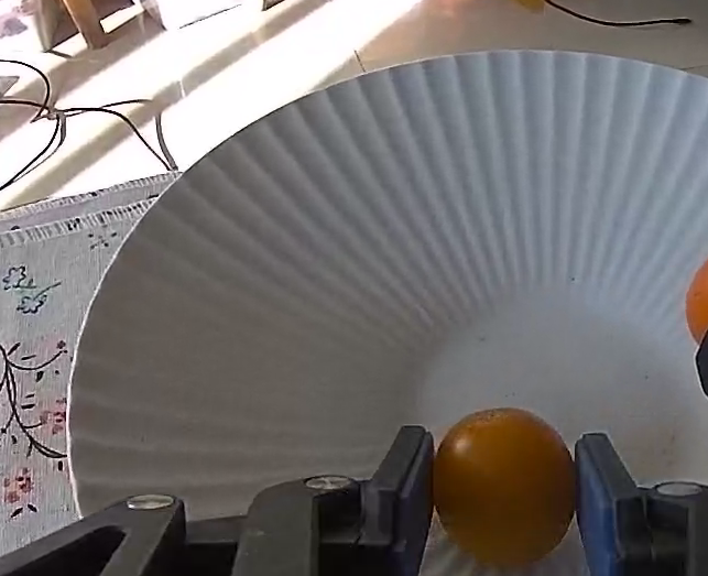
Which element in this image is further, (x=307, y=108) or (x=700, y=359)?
(x=307, y=108)

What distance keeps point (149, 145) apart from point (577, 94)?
68.0cm

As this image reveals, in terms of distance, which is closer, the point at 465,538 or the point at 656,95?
the point at 465,538

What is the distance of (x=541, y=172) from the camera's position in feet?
0.74

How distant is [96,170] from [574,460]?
78.7cm

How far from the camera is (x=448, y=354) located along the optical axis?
0.20 meters

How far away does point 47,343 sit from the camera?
221mm

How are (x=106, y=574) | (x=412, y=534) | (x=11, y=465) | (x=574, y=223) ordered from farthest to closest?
(x=574, y=223) → (x=11, y=465) → (x=412, y=534) → (x=106, y=574)

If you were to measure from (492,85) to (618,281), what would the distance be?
0.07 metres

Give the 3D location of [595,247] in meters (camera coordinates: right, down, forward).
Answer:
(0.065, -0.011, 0.215)

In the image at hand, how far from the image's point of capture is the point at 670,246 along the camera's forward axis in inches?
8.21

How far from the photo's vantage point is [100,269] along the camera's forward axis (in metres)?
0.24

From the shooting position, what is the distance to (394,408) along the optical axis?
19.2 cm

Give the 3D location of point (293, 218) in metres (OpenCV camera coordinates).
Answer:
(-0.016, -0.018, 0.212)

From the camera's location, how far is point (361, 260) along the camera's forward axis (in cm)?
21.1

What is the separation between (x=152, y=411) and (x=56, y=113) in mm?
866

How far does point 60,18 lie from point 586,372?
1037 mm

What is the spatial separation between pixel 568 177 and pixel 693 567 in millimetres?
157

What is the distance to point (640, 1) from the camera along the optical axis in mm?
1007

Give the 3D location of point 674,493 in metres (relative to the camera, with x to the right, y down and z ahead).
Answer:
(0.043, 0.029, 0.103)

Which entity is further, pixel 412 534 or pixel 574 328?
pixel 574 328

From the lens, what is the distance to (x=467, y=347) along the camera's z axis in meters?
0.20

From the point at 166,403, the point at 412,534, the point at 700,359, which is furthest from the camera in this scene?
the point at 166,403
